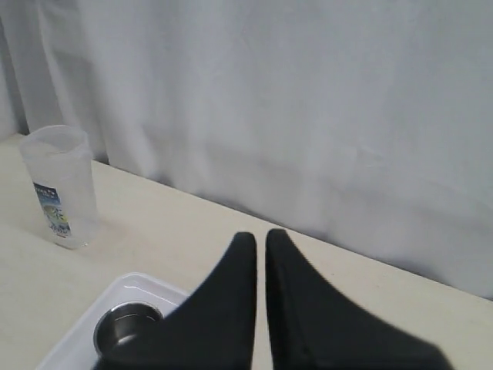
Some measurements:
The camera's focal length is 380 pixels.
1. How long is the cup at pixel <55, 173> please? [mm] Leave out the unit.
184
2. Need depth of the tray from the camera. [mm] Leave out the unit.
453
